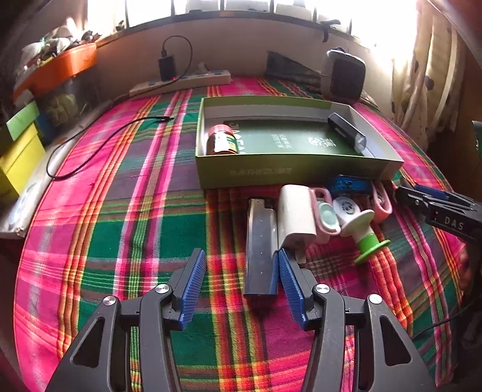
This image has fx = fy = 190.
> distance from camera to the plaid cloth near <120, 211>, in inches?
5.8
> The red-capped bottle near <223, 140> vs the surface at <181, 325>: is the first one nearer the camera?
No.
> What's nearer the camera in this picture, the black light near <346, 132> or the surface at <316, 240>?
surface at <316, 240>
